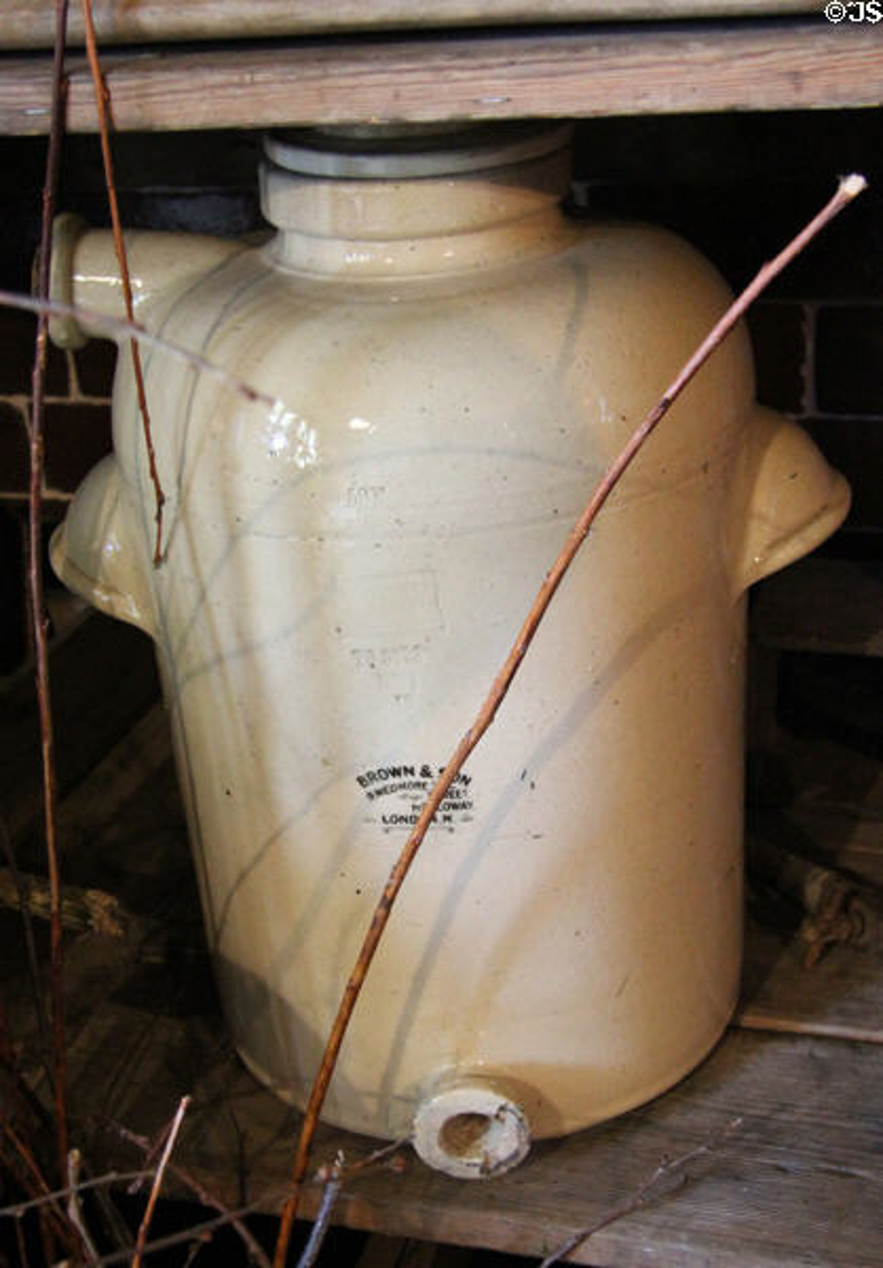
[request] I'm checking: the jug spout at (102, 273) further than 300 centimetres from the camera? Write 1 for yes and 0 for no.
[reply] 0
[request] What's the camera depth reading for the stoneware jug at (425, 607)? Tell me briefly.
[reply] It's about 114.4 centimetres away.
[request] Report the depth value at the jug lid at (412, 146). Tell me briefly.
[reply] Around 113.7 centimetres.
